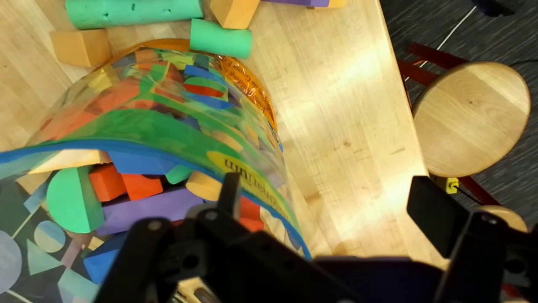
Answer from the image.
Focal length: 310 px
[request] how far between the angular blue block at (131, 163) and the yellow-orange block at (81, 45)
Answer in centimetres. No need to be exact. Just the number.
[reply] 14
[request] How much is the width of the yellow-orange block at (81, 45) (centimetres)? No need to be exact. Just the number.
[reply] 4
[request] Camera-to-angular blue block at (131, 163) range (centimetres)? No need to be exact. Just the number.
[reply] 33
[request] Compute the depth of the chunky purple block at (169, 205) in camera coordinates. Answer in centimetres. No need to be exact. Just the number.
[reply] 38
